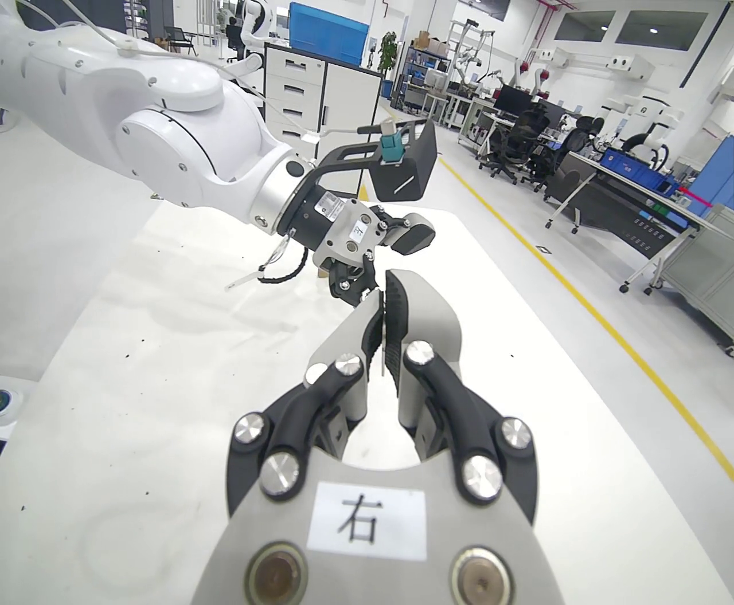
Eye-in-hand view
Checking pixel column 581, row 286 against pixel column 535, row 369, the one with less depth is pixel column 535, row 369.
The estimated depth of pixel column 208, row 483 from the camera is 0.19 metres.
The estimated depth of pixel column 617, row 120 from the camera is 3.35 metres.
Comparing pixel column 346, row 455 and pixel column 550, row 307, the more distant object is pixel column 550, row 307.
